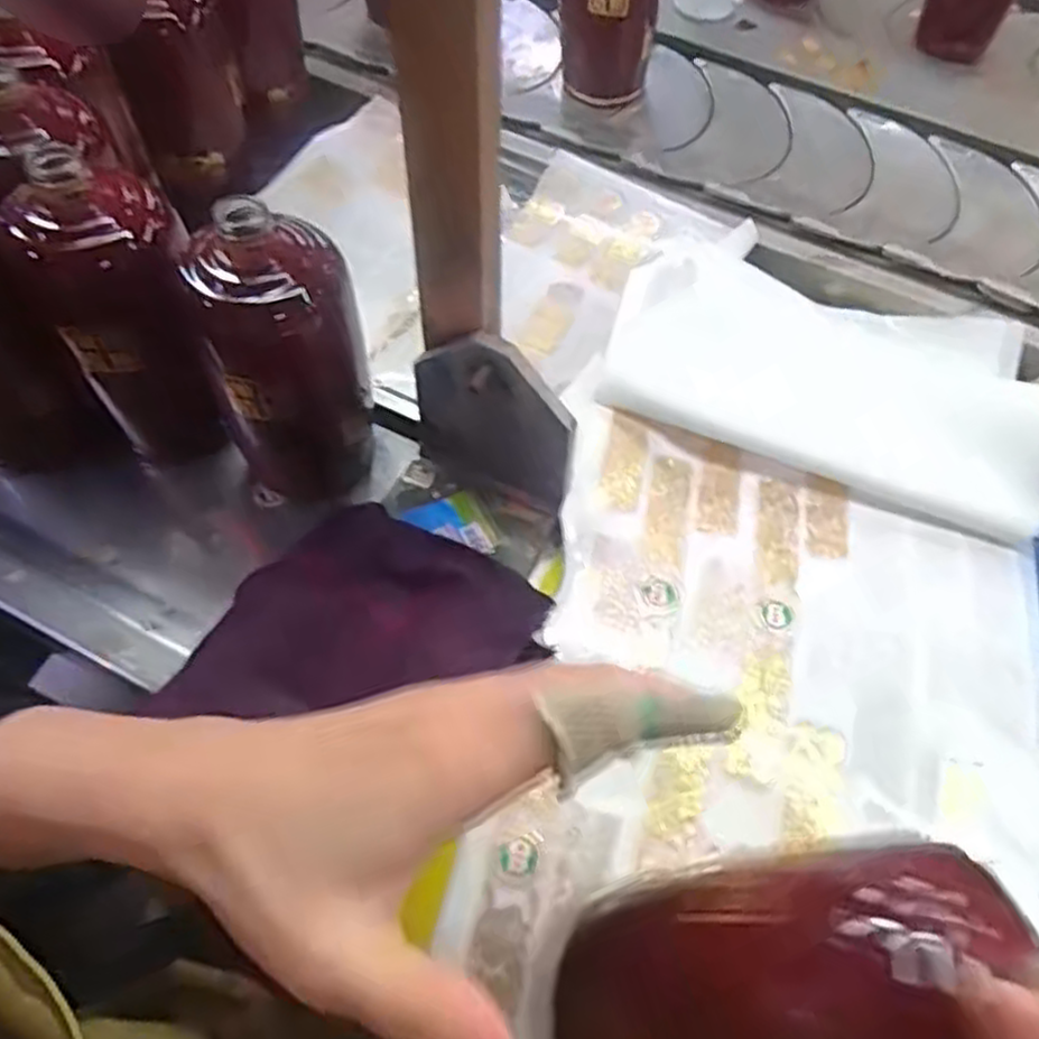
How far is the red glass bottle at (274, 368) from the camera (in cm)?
44.5
